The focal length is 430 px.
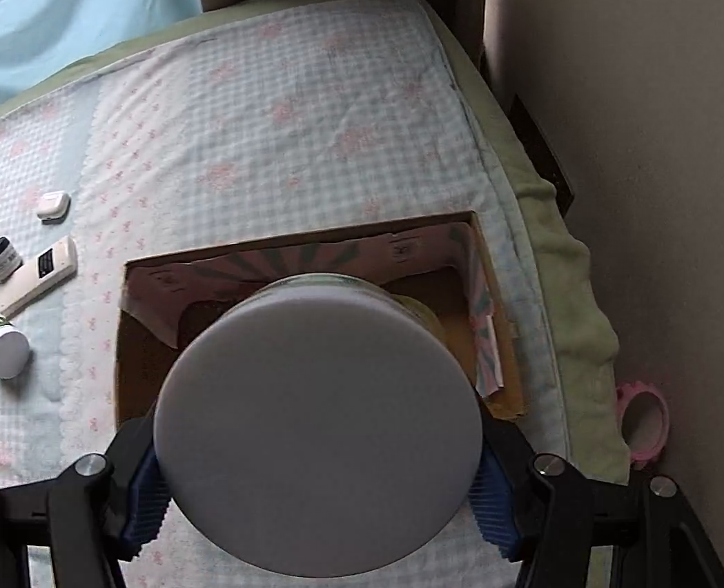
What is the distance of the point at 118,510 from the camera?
0.206ft

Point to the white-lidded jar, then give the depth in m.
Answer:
[317, 435], 0.076 m

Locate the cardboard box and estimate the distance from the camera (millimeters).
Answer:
(453, 304), 400 millimeters

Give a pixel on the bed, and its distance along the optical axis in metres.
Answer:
(317, 132), 0.494 metres

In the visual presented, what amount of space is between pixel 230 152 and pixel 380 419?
0.50m

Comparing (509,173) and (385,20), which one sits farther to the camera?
(385,20)

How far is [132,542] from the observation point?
0.06m

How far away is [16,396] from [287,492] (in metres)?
0.55

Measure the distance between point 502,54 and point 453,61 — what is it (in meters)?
0.30

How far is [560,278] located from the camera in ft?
1.37

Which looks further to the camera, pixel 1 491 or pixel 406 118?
pixel 406 118

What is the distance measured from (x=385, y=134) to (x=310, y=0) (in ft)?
1.17

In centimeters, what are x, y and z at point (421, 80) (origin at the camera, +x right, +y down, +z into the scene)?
(8.6, -28.5, 51.5)

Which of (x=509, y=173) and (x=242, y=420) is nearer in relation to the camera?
(x=242, y=420)

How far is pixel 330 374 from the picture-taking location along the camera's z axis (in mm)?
75

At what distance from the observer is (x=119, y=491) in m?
0.07

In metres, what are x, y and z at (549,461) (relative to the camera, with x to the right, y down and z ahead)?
(0.041, 0.036, 0.079)

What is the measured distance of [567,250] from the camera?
16.93 inches

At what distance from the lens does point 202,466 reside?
0.249 ft

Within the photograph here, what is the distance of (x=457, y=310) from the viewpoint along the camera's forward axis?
398 mm
